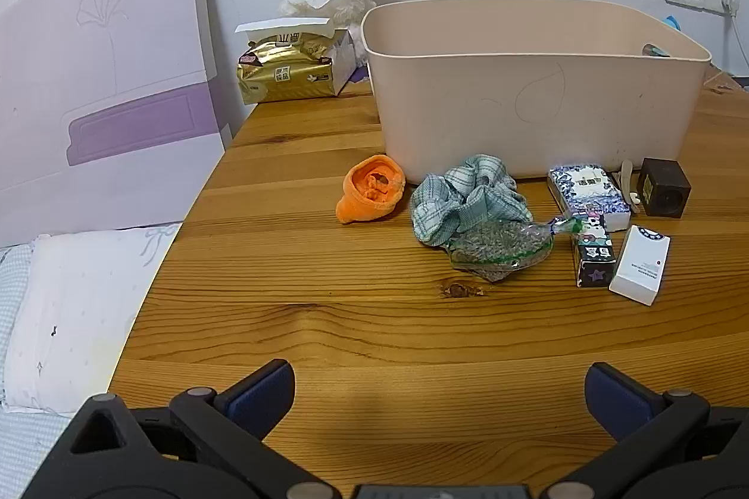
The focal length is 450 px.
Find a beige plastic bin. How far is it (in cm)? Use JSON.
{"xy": [534, 83], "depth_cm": 29.0}
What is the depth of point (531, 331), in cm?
26.2
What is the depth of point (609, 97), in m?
0.30
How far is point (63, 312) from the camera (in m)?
0.60
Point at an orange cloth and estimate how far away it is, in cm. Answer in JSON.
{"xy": [373, 185], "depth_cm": 34.9}
